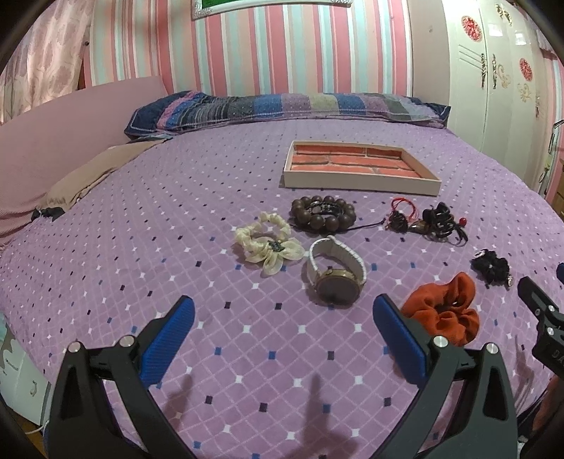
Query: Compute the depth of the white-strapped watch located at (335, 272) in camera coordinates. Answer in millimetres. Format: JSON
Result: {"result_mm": 193}
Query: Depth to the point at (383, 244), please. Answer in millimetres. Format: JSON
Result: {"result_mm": 266}
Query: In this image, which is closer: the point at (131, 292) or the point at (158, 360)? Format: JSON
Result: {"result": "point at (158, 360)"}
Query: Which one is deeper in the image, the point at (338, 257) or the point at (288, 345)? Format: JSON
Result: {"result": "point at (338, 257)"}
